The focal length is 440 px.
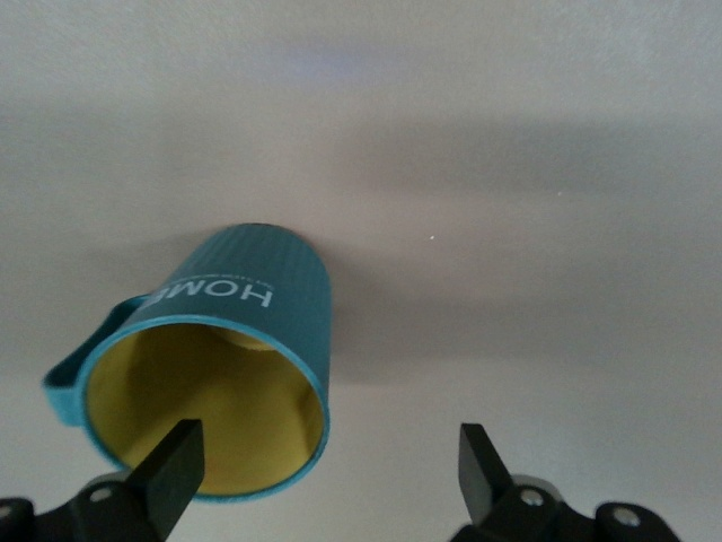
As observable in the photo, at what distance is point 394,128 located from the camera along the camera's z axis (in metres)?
0.197

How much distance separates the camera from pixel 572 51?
0.185m

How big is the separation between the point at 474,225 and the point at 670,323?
133 mm

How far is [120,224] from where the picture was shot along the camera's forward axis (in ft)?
0.699

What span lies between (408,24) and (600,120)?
0.097 meters

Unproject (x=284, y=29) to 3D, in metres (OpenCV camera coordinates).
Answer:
(-0.033, -0.100, 0.179)

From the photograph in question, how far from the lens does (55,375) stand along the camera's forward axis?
0.167 meters

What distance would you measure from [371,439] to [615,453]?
0.537 feet

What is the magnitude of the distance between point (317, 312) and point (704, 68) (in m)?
0.198

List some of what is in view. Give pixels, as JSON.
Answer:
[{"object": "teal cup", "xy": [232, 339]}]

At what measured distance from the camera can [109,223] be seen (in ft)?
0.697

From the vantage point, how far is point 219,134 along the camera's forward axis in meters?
0.197

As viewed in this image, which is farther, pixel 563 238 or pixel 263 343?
pixel 263 343

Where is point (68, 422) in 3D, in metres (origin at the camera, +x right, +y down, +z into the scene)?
(-0.113, 0.057, 0.165)

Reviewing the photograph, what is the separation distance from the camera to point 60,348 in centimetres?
24.2

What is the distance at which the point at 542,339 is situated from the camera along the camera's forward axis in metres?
0.248

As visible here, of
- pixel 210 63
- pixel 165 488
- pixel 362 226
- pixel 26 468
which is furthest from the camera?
pixel 26 468

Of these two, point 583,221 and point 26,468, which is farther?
point 26,468
